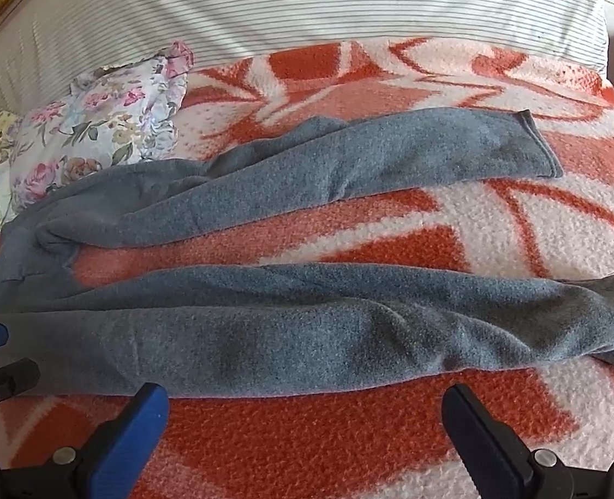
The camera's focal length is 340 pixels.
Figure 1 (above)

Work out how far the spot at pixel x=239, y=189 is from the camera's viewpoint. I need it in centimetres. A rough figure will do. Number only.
29
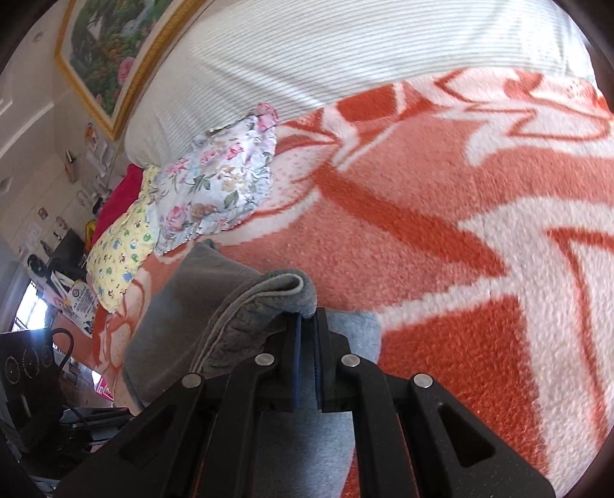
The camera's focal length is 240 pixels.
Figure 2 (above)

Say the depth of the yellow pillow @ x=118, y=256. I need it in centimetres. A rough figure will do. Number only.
58
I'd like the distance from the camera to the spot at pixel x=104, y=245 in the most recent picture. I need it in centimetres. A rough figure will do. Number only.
62
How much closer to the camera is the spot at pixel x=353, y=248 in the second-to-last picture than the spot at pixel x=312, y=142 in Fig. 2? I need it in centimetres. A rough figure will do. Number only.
21
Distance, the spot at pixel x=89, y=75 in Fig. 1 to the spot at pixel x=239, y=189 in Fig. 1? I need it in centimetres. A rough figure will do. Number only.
55
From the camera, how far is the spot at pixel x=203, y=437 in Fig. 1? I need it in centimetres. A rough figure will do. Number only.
17
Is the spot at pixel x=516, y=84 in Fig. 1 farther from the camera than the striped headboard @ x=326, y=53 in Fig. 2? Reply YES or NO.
YES.
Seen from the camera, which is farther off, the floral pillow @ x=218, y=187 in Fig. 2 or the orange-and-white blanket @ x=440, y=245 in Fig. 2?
floral pillow
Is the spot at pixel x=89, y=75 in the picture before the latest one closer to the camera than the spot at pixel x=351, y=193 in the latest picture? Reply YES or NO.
NO.
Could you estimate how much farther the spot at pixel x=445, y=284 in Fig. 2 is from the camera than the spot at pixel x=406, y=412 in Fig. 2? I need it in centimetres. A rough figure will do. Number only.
9
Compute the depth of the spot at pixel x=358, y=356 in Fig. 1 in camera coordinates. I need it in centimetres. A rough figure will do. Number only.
17
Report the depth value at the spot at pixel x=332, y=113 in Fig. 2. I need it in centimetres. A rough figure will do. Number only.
40
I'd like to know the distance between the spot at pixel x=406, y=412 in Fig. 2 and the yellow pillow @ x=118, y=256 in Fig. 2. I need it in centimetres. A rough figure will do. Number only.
81
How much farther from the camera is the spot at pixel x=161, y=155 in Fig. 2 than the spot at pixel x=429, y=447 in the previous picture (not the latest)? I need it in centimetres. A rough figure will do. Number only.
50
